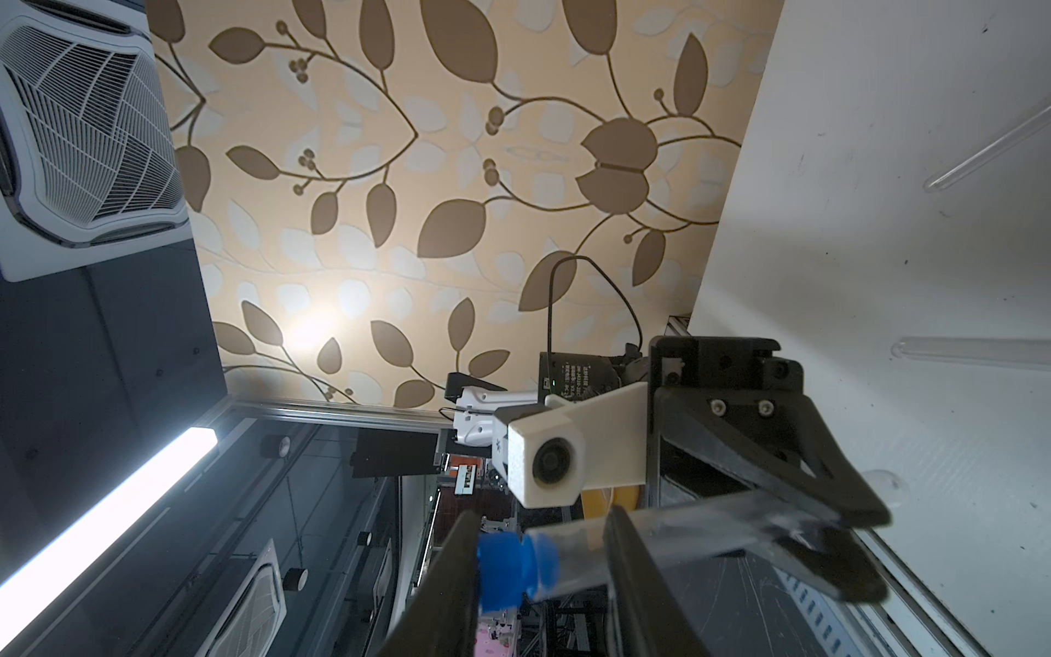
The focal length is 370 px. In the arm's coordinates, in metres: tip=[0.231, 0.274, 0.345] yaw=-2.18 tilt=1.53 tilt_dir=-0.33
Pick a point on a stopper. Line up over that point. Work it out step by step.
Stopper: pixel (507, 570)
Spot straight below the gripper: (536, 531)
Offset right in the picture ≈ 0.004 m
Offset up in the picture ≈ -0.009 m
Picture right, in the arm's axes = (cos(yaw), sin(yaw)) = (cos(-2.18), sin(-2.18)) = (-0.572, -0.820)
Picture up, in the arm's axes = (-sin(yaw), cos(yaw)) = (0.820, -0.572)
Move = offset right * picture right + offset up * picture up = 0.004 * (-0.572, -0.820) + (-0.009) * (0.820, -0.572) = (-0.010, 0.002) m
Target = tip + move = (0.231, 0.274) + (-0.010, 0.002) = (0.221, 0.276) m
Distance to move = sqrt((-0.010)^2 + 0.002^2) = 0.010 m
Lined up already (within 0.02 m)? 0.010 < 0.02, so yes
